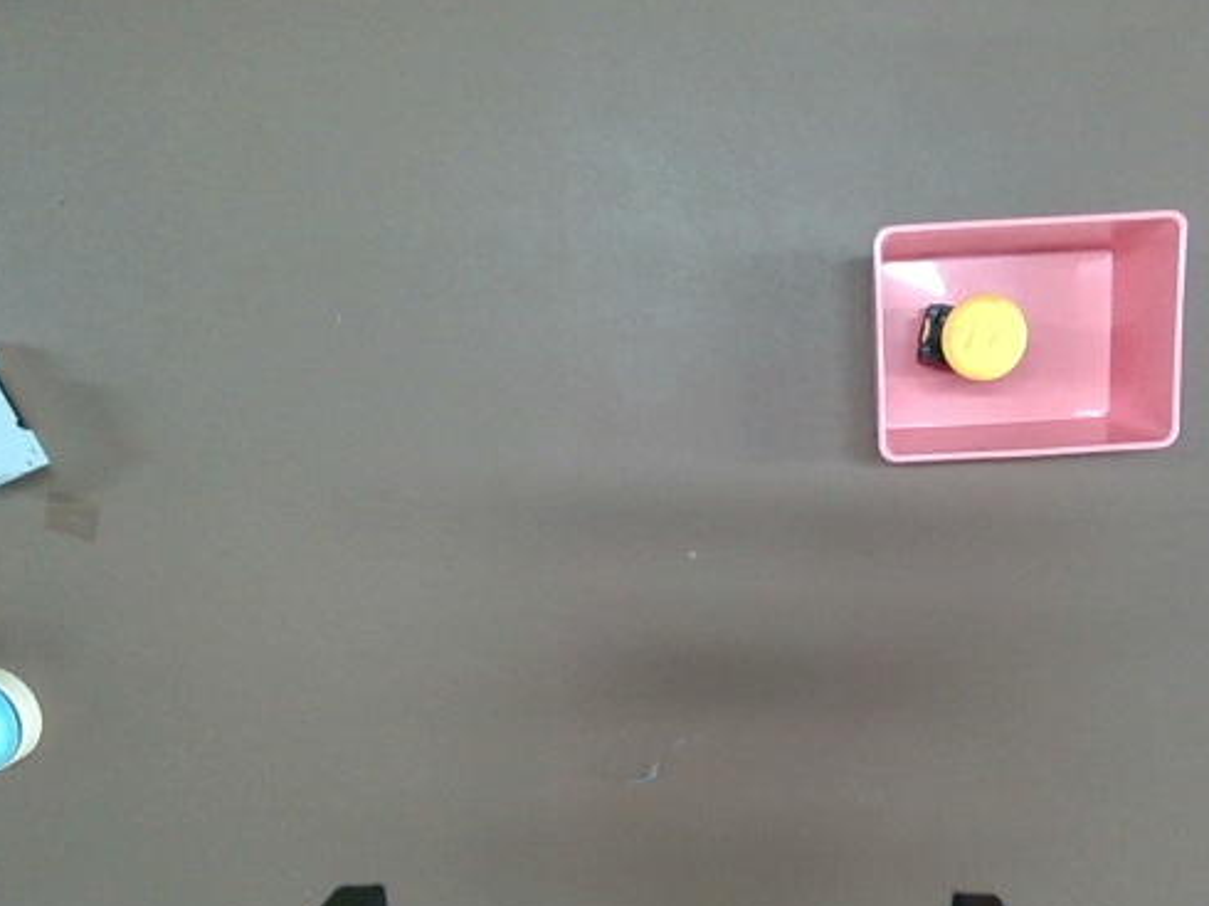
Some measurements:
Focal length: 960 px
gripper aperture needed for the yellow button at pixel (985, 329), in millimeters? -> approx. 38 millimeters
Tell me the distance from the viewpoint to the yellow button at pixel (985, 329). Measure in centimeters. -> approx. 43.2 centimeters
